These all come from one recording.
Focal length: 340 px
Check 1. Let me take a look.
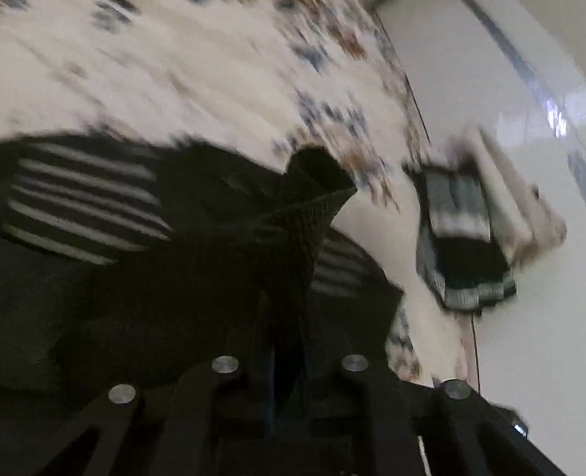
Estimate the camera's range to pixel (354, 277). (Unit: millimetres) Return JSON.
{"value_mm": 377}
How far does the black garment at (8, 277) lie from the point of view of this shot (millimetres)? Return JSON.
{"value_mm": 166}
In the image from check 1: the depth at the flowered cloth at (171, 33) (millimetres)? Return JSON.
{"value_mm": 331}
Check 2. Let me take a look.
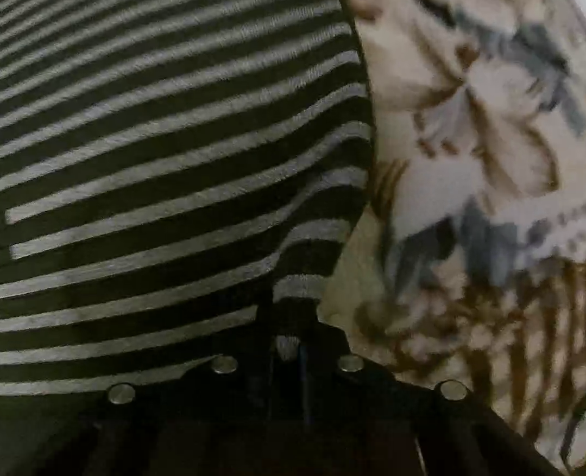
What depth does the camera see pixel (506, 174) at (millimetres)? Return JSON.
{"value_mm": 139}
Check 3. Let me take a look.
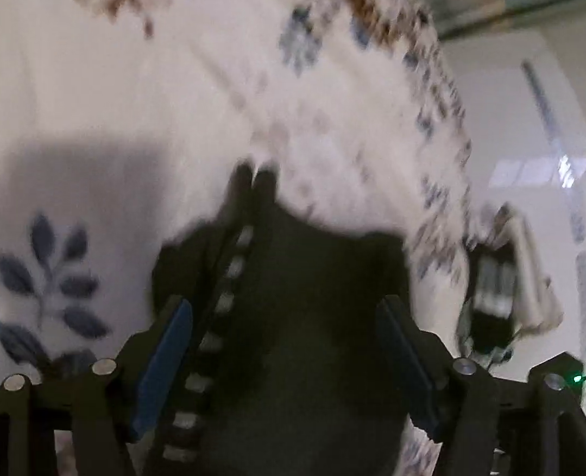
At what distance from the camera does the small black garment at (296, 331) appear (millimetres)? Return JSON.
{"value_mm": 225}
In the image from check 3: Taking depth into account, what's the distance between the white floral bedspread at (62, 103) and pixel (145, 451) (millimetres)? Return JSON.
{"value_mm": 178}
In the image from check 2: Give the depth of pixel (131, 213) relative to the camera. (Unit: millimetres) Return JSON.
{"value_mm": 114}
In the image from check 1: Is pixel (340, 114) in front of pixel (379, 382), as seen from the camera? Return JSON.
{"value": false}
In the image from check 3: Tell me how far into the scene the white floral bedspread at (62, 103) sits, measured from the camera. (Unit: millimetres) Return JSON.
{"value_mm": 122}
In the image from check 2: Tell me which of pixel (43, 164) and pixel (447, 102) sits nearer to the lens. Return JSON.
{"value": "pixel (43, 164)"}
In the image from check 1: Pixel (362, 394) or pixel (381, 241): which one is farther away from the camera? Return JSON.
{"value": "pixel (381, 241)"}
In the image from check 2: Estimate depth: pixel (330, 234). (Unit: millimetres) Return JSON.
{"value_mm": 116}
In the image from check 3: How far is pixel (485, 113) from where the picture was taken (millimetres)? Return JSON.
{"value_mm": 869}
